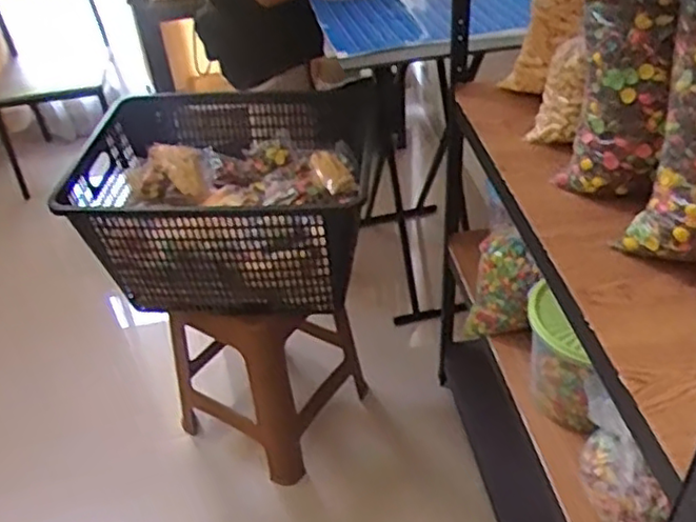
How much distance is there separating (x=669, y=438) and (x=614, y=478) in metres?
0.294

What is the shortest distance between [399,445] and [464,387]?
225 mm

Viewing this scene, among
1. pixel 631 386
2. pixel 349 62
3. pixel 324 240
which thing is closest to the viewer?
pixel 631 386

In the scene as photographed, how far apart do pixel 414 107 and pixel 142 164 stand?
60.12 inches

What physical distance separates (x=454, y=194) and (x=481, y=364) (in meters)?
0.450

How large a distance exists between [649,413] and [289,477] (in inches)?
40.13

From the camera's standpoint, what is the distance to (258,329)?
4.690 feet

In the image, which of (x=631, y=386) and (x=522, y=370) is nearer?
(x=631, y=386)

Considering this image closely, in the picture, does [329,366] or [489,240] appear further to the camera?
[329,366]

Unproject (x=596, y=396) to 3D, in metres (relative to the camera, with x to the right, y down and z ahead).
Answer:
(0.343, 0.187, 0.959)

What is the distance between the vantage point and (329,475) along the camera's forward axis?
178.3cm

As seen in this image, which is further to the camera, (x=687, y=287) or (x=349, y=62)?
(x=349, y=62)

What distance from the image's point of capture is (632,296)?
34.24 inches

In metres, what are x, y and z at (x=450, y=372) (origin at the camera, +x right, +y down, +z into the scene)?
(0.260, 0.283, 1.772)

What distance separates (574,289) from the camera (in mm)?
883

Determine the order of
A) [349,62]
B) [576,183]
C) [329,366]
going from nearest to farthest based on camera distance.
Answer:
1. [576,183]
2. [349,62]
3. [329,366]

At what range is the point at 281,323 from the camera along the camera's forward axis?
55.66 inches

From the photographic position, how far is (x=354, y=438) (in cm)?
175.8

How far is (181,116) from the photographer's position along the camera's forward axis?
152.1 cm

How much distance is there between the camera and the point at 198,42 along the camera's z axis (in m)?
1.837

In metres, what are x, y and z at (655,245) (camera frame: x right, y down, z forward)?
(0.386, -0.019, 0.874)

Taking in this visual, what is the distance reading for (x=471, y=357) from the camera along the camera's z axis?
5.706 ft

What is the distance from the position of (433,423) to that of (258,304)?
68.4 centimetres
